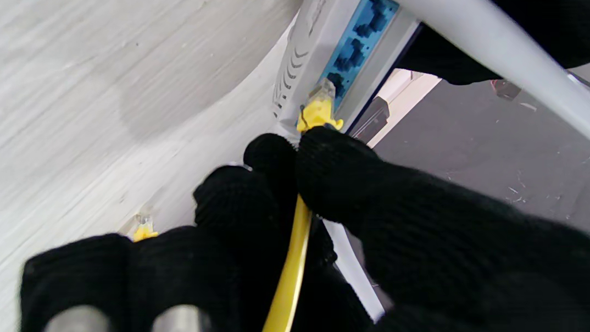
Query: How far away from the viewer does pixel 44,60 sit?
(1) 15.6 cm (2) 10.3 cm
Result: 2
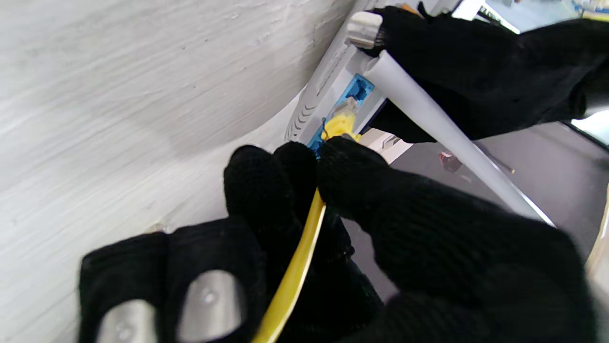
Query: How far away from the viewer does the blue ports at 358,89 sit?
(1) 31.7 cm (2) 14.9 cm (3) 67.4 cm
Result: 2
